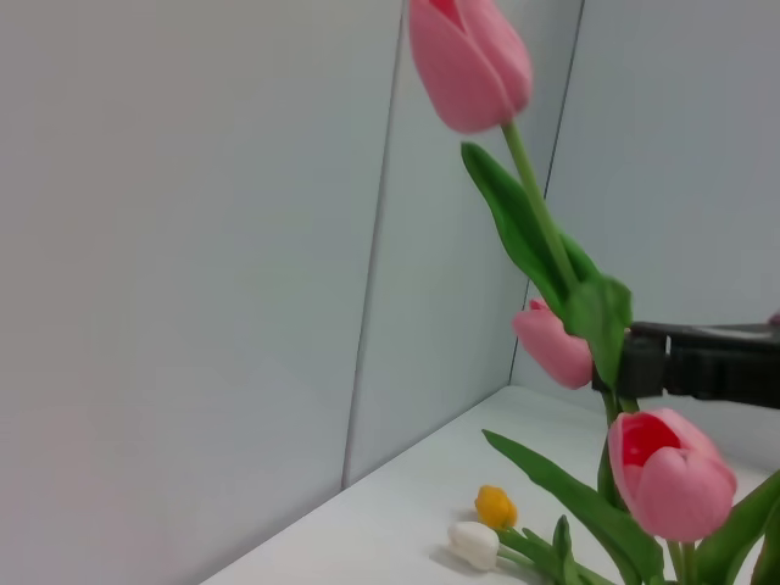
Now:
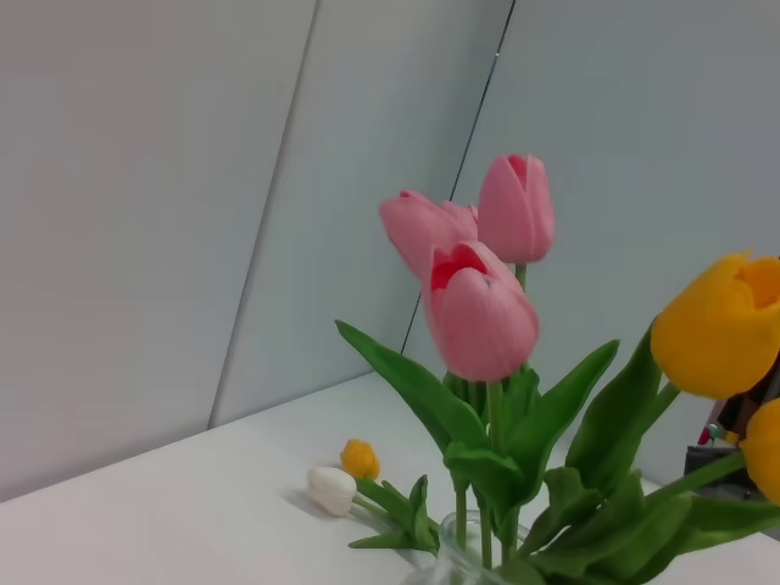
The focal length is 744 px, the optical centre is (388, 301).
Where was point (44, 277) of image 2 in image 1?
[185, 389]
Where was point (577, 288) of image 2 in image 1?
[687, 289]
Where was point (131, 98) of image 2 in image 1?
[239, 208]
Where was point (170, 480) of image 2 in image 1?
[319, 553]
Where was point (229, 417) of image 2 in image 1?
[360, 474]
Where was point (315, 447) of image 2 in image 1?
[447, 495]
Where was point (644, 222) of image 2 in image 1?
[751, 213]
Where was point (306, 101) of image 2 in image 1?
[394, 163]
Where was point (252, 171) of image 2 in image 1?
[353, 242]
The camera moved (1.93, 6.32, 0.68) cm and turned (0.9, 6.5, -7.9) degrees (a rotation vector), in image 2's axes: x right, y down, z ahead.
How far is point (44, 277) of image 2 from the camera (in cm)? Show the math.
Match in image 1: (185, 389)
Lens distortion: small
Corrected for the turn = (185, 389) rotated by (-0.9, -6.5, 7.9) degrees = (79, 369)
Disparity in y = 369 - 277 = 92 px
Pixels from centre = 369 - 301 = 68 px
Depth = (focal length * move down - pixels from centre * move ahead) / disparity = (744 * 6.32 - 68 * 0.68) / 92 = (4702.08 - 46.24) / 92 = 4655.84 / 92 = 50.6 cm
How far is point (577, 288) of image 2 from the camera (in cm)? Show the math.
Match in image 1: (687, 289)
Lens distortion: small
Corrected for the turn = (687, 289) rotated by (-0.9, -6.5, 7.9) degrees = (591, 335)
Disparity in y = 335 - 288 = 47 px
Pixels from centre = 335 - 301 = 34 px
Depth = (focal length * move down - pixels from centre * move ahead) / disparity = (744 * 6.32 - 34 * 0.68) / 47 = (4702.08 - 23.12) / 47 = 4678.96 / 47 = 99.6 cm
